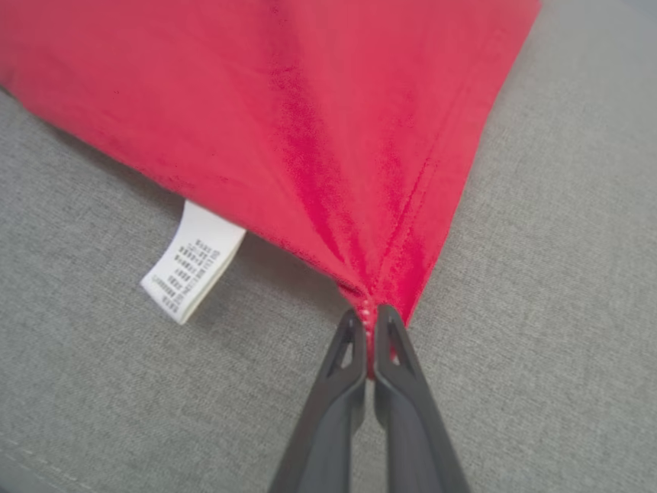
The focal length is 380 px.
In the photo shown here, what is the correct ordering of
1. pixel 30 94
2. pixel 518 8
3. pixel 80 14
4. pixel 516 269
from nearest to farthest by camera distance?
pixel 516 269 < pixel 30 94 < pixel 80 14 < pixel 518 8

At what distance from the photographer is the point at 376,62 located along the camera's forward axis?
18.5 centimetres

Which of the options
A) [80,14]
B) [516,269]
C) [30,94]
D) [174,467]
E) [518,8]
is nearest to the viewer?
[174,467]

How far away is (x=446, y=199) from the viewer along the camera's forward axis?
0.499 ft

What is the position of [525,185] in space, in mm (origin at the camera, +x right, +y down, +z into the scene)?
(85, -27, 159)

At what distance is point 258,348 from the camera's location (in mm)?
121

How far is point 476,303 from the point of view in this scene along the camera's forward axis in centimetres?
13.3

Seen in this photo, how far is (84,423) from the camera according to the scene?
0.378ft

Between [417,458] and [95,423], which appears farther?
[95,423]

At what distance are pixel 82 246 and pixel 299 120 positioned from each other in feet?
0.308

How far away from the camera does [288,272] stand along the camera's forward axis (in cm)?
13.4

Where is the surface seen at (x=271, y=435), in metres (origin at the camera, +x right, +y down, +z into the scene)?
(-0.018, 0.058, 0.112)

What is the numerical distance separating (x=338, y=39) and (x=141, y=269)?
0.137m

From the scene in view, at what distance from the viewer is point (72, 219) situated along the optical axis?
0.141m

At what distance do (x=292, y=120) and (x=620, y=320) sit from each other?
0.156m

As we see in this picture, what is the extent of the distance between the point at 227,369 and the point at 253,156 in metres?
0.083

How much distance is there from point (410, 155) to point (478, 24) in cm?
9.7

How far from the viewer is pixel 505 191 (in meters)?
0.157

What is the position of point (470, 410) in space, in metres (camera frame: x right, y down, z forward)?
(0.047, 0.055, 0.116)

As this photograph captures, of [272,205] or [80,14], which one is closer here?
[272,205]

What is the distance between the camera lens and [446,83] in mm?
184

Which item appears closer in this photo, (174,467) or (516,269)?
(174,467)

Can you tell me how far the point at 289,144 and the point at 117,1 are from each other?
11.2cm
